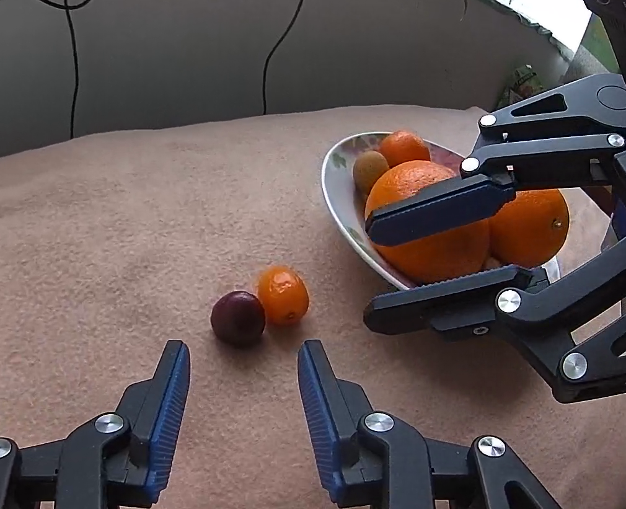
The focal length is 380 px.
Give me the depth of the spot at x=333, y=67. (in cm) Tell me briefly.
The spot at x=333, y=67 lies at roughly 48.8 cm from the camera.
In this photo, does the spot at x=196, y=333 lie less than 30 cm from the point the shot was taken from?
yes
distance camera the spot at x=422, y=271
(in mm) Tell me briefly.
Measured from the camera, the spot at x=422, y=271 is 187 mm away.
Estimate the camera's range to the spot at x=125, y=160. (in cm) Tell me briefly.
In this image, the depth of the spot at x=125, y=160 is roughly 22.8 cm.
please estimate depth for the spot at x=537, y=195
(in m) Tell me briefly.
The estimated depth of the spot at x=537, y=195 from the camera is 0.189 m.
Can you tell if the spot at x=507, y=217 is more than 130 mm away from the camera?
yes
